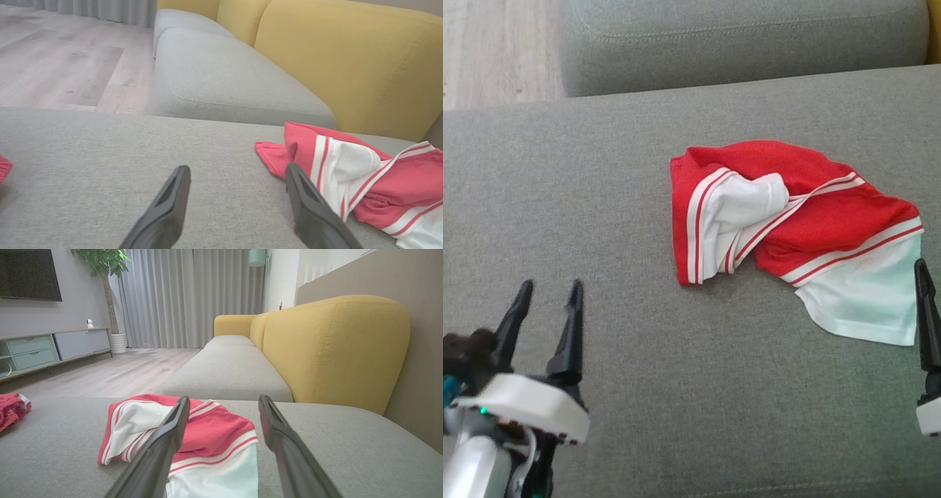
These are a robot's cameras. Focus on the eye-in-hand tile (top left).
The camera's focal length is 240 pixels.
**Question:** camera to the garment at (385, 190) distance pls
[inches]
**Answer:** 9.8 inches.

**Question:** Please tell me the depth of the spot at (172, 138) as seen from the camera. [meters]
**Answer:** 0.356 meters.

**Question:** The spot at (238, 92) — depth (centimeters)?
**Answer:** 68.9 centimeters.

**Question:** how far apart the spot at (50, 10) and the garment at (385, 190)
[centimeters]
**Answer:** 396.8 centimeters.

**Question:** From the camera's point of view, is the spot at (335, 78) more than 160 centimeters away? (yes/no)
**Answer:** No.

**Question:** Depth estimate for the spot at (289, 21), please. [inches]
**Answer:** 48.9 inches.

